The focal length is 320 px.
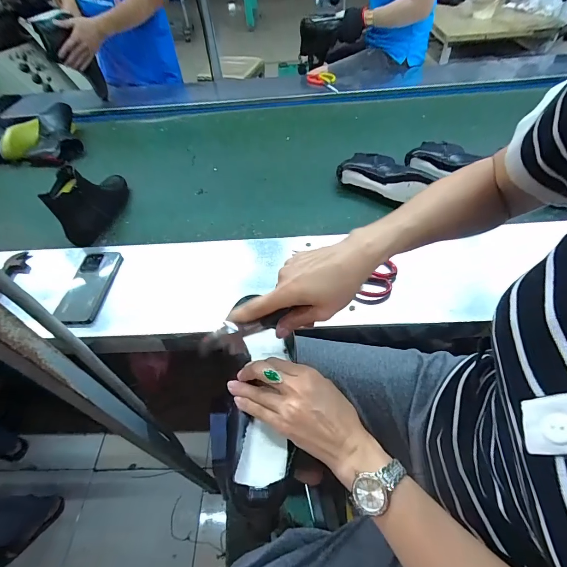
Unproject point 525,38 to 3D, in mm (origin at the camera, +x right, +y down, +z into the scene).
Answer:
(1226, -1242, 1614)

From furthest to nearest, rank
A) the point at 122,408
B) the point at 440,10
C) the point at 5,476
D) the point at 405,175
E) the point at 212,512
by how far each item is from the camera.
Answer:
the point at 440,10, the point at 5,476, the point at 212,512, the point at 405,175, the point at 122,408

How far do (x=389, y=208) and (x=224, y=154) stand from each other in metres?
0.529

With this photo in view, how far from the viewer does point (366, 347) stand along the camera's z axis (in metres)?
0.525

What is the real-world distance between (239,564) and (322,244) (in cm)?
54.2

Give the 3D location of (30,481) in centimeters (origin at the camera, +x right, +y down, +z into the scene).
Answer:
(-88.2, 68.9, 111.0)

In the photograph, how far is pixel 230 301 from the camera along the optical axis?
607mm

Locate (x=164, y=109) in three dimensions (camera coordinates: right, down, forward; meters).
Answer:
(-0.445, -0.654, 1.196)

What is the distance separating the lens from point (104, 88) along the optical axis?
119.8 centimetres

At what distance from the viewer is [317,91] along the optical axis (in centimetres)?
118.0

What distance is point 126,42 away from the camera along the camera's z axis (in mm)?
1199

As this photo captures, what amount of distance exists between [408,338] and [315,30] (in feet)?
4.436

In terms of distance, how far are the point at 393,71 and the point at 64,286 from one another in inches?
55.54

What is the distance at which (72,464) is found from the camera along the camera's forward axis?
3.714 ft

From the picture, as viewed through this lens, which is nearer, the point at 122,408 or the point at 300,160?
the point at 122,408

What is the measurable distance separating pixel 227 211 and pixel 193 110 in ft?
2.019

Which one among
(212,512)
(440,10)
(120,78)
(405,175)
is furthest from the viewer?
(440,10)

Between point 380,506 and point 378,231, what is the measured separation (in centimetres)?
24.0

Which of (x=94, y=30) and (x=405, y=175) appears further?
(x=94, y=30)

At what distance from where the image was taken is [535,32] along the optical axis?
5.263ft

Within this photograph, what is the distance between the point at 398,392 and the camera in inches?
18.44

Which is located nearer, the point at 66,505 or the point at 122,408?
the point at 122,408

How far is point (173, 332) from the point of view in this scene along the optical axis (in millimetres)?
567
